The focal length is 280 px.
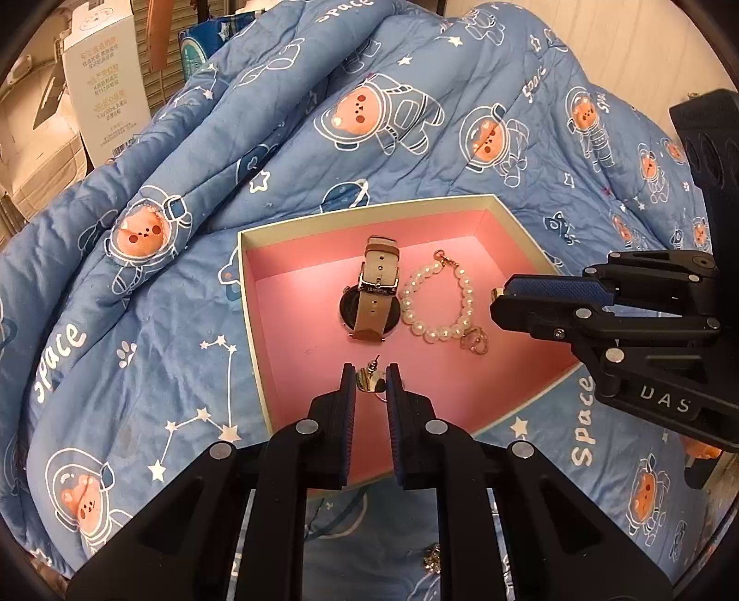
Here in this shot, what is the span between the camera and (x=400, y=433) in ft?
0.26

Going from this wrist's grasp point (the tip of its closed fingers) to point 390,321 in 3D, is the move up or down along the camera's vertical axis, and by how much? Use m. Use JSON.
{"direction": "up", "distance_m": 0.020}

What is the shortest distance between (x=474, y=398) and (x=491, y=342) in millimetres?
44

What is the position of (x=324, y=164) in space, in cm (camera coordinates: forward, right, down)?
(21.5, -3.6, -11.1)

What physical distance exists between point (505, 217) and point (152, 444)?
290 mm

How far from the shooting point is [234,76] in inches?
8.30

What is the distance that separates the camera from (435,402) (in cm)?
15.8

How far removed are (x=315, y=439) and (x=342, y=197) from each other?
0.22m

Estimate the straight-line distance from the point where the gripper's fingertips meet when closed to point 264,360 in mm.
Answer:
55

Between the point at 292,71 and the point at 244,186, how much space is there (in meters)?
0.11

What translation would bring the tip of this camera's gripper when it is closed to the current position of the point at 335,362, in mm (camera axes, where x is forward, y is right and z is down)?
(35, -19, 3)

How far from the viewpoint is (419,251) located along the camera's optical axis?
0.22 m

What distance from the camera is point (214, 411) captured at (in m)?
0.14

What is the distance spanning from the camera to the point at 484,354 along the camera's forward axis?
0.18 metres

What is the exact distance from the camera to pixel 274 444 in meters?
0.07

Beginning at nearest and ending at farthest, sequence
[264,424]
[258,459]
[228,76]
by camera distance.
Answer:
[258,459], [264,424], [228,76]

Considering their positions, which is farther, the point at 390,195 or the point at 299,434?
the point at 390,195

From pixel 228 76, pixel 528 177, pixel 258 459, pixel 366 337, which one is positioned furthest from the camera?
pixel 528 177

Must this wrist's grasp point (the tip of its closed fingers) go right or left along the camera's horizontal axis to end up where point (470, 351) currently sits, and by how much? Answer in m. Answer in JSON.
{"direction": "right", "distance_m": 0.069}

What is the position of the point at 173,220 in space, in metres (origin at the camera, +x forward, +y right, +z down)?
(0.166, -0.141, -0.057)

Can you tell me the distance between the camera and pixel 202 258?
0.19 m

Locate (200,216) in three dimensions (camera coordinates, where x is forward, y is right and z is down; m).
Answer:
(0.183, -0.128, -0.062)

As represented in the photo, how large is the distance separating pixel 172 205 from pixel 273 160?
92 mm

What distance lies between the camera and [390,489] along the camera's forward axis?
126 millimetres

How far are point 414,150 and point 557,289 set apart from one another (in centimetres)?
18.4

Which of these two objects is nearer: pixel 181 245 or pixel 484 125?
pixel 181 245

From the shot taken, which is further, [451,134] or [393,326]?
[451,134]
